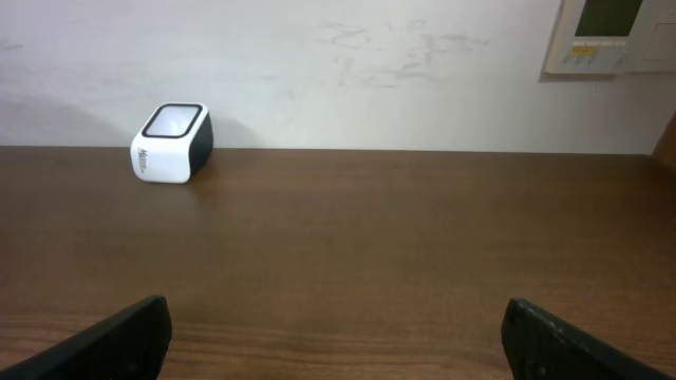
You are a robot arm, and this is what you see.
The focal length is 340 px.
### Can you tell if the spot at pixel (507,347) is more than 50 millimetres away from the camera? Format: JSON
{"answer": true}

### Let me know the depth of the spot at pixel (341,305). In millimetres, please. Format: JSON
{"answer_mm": 315}

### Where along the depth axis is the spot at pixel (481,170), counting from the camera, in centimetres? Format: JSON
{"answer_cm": 55.8}

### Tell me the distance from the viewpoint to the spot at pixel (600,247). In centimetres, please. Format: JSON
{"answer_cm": 38.7}

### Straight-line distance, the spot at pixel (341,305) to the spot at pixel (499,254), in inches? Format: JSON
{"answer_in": 7.4}

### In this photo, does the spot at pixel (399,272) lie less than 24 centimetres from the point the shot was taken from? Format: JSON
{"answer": false}

